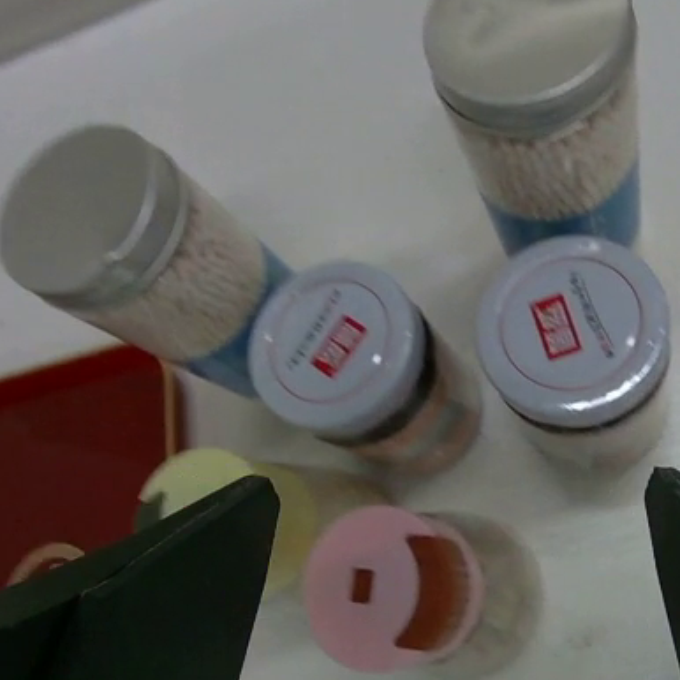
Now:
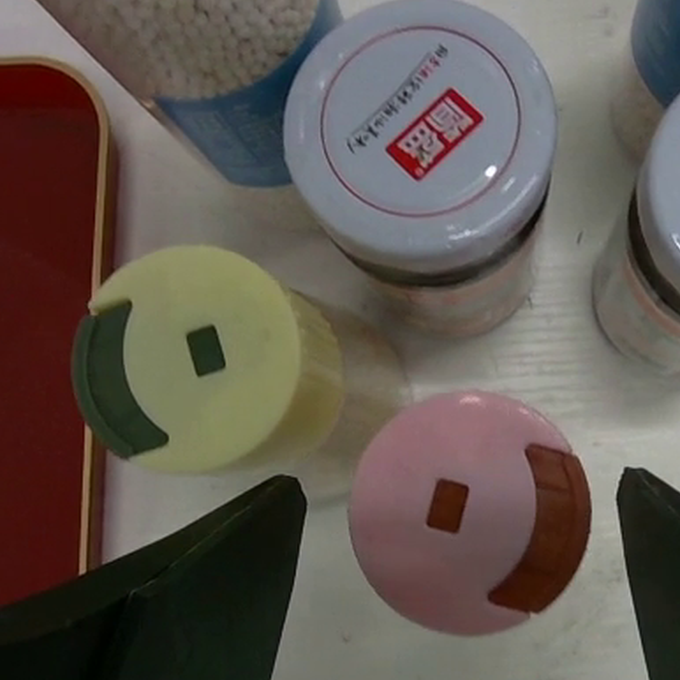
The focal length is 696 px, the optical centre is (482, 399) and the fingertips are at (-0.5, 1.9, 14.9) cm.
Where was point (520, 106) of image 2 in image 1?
[388, 316]
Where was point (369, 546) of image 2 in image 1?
[316, 622]
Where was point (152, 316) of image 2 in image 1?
[175, 497]
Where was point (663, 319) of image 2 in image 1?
[539, 433]
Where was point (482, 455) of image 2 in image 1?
[378, 547]
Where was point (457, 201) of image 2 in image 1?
[359, 384]
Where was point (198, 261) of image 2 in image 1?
[198, 458]
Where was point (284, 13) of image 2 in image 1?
[241, 296]
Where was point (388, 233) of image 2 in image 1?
[321, 414]
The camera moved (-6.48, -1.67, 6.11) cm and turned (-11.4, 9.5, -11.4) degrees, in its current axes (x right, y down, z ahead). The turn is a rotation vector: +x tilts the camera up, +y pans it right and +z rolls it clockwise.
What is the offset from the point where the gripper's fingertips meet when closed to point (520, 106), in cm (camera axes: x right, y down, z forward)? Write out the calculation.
Same point in image 1: (388, 316)
Lens distortion: small
With the camera's turn undone = (388, 316) rotated by (11.4, -9.5, 11.4) degrees = (294, 134)
Parallax in x = 294 − 520 = -226 px
Pixels from centre = 294 − 482 = -188 px
Depth = (focal length × move right − pixels from centre × move ahead) ÷ parallax = (696 × (-6.48) − (-188) × 6.11) ÷ (-226) = (-4510.08 − (-1148.68)) ÷ (-226) = -3361.4 ÷ (-226) = 14.9 cm
Right of the camera = (x − centre x) × depth ÷ focal length = (520 − 482) × 14.9 ÷ 696 = 0.8 cm
Down from the camera = (y − centre y) × depth ÷ focal length = (106 − 399) × 14.9 ÷ 696 = -6.3 cm
Offset = (right, down, depth) − fingertips = (0.8, -6.3, 14.9) − (-0.5, 1.9, 14.9) = (1.3, -8.2, 0.0) cm
Between the fingers? no
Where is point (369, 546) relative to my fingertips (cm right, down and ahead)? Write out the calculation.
Same point in image 1: (316, 622)
Lens distortion: small
With the camera's turn undone = (316, 622) rotated by (11.4, -9.5, 11.4) degrees = (169, 437)
Parallax in x = 169 − 369 = -200 px
Pixels from centre = 169 − 482 = -313 px
Depth = (focal length × move right − pixels from centre × move ahead) ÷ parallax = (696 × (-6.48) − (-313) × 6.11) ÷ (-200) = (-4510.08 − (-1912.43)) ÷ (-200) = -2597.65 ÷ (-200) = 13.0 cm
Right of the camera = (x − centre x) × depth ÷ focal length = (369 − 482) × 13.0 ÷ 696 = -2.1 cm
Down from the camera = (y − centre y) × depth ÷ focal length = (546 − 399) × 13.0 ÷ 696 = 2.7 cm
Offset = (right, down, depth) − fingertips = (-2.1, 2.7, 13.0) − (-0.5, 1.9, 14.9) = (-1.6, 0.8, -1.9) cm
Between the fingers? yes
